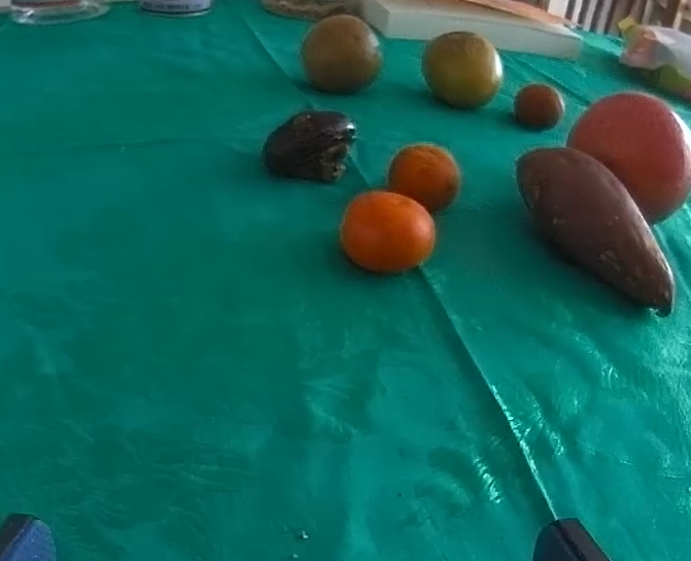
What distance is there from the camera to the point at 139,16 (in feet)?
1.56

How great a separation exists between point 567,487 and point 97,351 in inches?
5.78

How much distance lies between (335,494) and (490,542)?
0.141 feet

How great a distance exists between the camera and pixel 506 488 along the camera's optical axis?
0.17 meters

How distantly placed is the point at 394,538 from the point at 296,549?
0.03 meters

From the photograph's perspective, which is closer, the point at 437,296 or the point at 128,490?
the point at 128,490

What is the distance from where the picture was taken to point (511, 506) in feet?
0.53

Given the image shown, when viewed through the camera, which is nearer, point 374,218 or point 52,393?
point 52,393

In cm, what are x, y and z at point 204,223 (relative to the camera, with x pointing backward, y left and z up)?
(-24.6, 5.5, 2.3)

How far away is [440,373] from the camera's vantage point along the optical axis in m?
0.20

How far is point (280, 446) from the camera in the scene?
6.58 inches

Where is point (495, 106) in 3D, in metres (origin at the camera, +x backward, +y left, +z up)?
(-0.410, -0.102, 0.118)

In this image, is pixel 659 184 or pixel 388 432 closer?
pixel 388 432

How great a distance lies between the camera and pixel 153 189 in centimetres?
26.2

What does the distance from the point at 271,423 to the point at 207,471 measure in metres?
0.02

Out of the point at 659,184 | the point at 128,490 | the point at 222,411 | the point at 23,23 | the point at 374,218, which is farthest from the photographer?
the point at 23,23

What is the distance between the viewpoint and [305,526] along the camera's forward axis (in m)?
0.15

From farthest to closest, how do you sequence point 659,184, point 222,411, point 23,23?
point 23,23 > point 659,184 > point 222,411

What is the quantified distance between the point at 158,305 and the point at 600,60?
0.56 m

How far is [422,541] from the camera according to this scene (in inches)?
5.89

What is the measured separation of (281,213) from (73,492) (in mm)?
146

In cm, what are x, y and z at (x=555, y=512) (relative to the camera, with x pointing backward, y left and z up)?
(-16.2, -6.0, -6.3)

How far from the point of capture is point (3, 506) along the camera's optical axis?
0.444 ft
